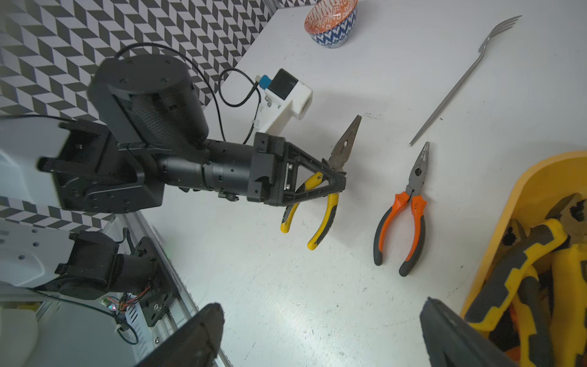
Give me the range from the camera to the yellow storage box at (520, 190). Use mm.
approximately 174 mm
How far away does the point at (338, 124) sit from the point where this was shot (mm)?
approximately 361 mm
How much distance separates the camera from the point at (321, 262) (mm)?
approximately 279 mm
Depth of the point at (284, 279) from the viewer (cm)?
approximately 29.2 cm
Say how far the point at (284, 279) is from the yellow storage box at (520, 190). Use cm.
approximately 27.3 cm
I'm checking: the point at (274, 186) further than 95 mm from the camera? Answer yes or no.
yes
